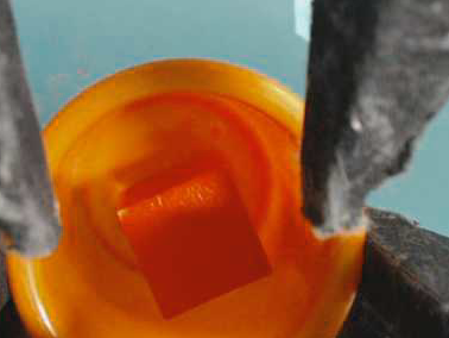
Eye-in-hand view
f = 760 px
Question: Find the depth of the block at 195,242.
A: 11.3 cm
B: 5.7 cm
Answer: A

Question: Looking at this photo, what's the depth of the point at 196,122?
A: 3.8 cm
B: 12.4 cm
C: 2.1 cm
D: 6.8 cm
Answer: B

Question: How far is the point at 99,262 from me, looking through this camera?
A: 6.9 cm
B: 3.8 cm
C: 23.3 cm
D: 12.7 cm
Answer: D

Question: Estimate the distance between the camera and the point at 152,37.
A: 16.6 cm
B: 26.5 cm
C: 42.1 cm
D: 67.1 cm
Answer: B

